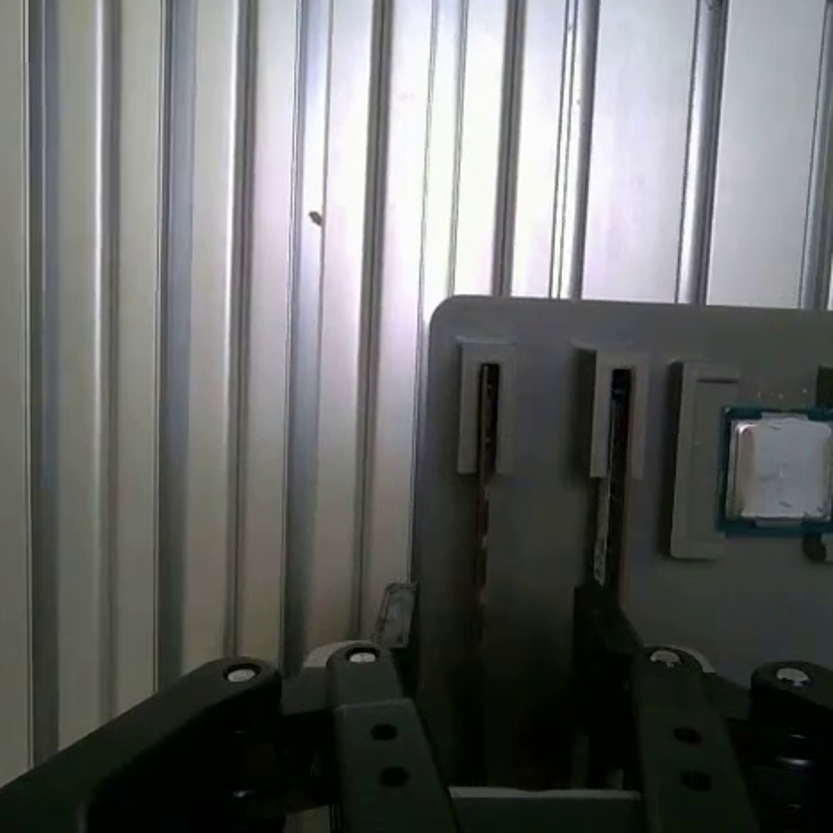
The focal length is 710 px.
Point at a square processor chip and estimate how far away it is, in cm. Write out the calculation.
Position in the image: (780, 453)
Opposite edges: (782, 411), (782, 534)
Apparent size = 534 - 411 = 123 px
True size ≈ 3.7 cm
Depth = focal length × true size / apparent size = 710 × 3.7 / 123 = 21.4 cm
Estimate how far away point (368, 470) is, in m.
0.221
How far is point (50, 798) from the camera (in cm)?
7.6
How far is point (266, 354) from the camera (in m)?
0.217
